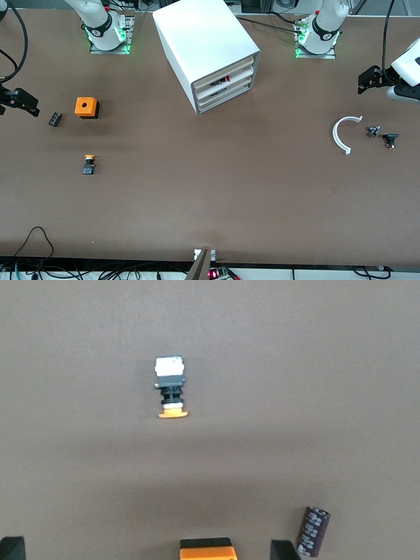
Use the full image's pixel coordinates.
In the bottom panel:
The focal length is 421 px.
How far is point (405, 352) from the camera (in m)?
0.57
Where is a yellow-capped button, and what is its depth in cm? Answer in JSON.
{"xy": [173, 391], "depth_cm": 54.7}
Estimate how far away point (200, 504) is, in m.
0.58
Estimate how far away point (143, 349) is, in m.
0.57
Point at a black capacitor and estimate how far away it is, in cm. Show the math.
Pixel: (313, 529)
Edges: (305, 556), (319, 508)
Size in the image = sqrt((319 - 305)^2 + (556 - 508)^2) = 50 px
Real size: about 6.8 cm
Depth = focal length * real size / size in the image = 421 * 6.8 / 50 = 57.3 cm
